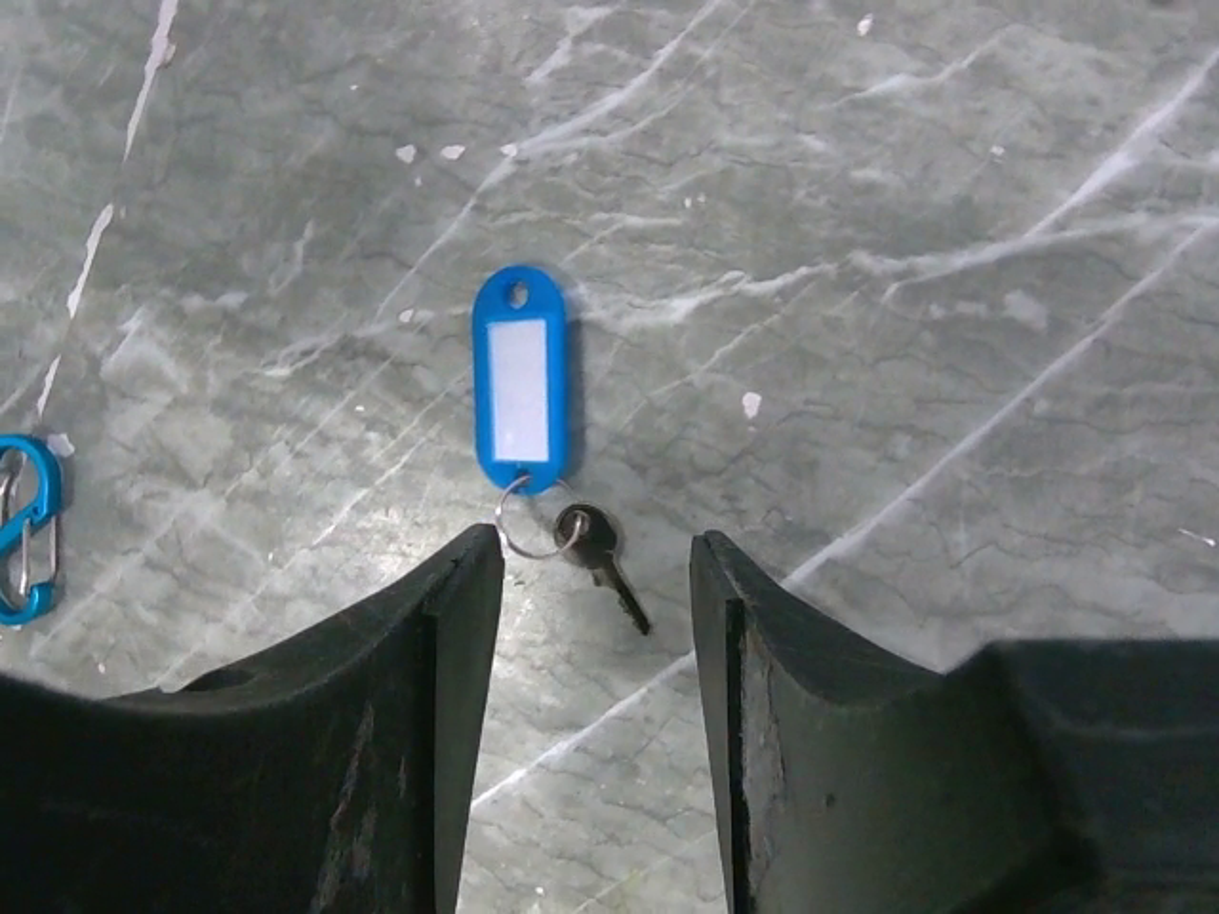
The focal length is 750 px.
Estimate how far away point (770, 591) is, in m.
0.106
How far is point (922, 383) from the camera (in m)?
0.147
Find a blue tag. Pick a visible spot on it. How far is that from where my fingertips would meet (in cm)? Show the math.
Where the fingertips would meet: at (608, 536), depth ~ 14.9 cm
Blue tag: at (519, 305), depth ~ 16.0 cm
Ahead = object depth - fingertip depth = 16.0 - 14.9 = 1.1 cm
Right of the fingertips ~ -1.9 cm
Down from the fingertips ~ -4.8 cm
Distance = sqrt(ahead**2 + right**2 + down**2) = sqrt(1.1**2 + (-1.9)**2 + (-4.8)**2) = 5.3 cm
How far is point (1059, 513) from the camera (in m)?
0.144
